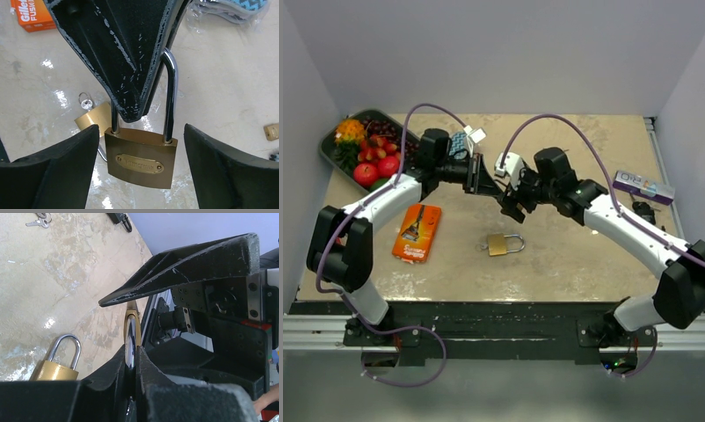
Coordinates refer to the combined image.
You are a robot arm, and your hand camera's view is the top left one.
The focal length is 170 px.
Does point <149, 128> lie beyond 100 millimetres of the camera? Write 1 for yes and 0 for no.
1
Distance from camera to the brass padlock at <141, 159>: does it exceed 300 millimetres? Write 1 for yes and 0 for no.
0
I need to know which of point <213, 170> and the plastic bag at <231, 11> is farther from the camera.
The plastic bag at <231, 11>.
How far apart, point to point, are the plastic bag at <231, 11> and the small silver key at <86, 103>?
328 millimetres.
